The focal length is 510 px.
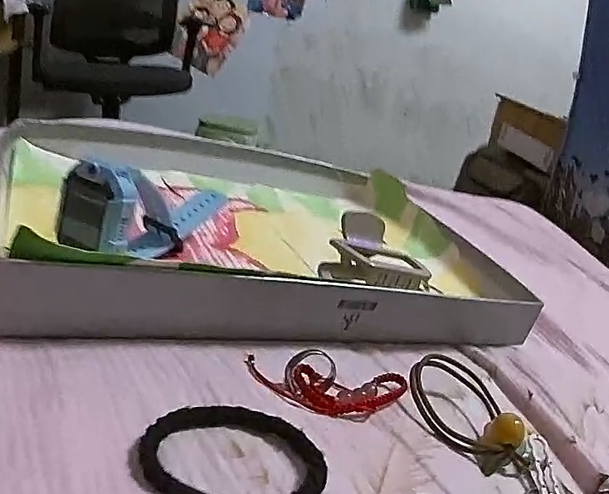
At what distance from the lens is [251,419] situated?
163 millimetres

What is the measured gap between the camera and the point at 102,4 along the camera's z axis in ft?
5.232

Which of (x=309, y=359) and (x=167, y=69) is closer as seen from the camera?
(x=309, y=359)

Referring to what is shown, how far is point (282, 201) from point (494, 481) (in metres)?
0.294

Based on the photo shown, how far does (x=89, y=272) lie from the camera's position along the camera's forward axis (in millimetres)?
173

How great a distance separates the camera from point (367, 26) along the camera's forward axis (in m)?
2.260

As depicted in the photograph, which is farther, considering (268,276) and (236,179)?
(236,179)

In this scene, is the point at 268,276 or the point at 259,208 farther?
the point at 259,208

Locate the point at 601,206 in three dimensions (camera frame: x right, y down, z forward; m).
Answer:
(0.851, -0.157, 1.282)

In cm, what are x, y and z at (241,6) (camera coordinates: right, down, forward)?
(-20.7, -103.4, 200.2)

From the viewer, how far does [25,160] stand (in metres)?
0.328

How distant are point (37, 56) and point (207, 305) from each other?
1622mm

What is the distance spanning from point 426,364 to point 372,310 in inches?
1.65

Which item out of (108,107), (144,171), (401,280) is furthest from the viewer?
(108,107)

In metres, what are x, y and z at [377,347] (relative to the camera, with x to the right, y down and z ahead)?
(0.039, 0.050, 0.260)

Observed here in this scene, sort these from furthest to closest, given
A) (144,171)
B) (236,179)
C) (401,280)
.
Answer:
(236,179)
(144,171)
(401,280)

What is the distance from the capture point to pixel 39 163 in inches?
13.23

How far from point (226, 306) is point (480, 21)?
2.791 m

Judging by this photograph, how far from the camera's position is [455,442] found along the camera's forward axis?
200 millimetres

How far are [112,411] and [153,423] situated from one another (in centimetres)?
1.5

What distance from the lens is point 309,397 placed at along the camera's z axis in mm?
192

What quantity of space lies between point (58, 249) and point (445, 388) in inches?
7.57

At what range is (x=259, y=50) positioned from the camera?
2.118 metres
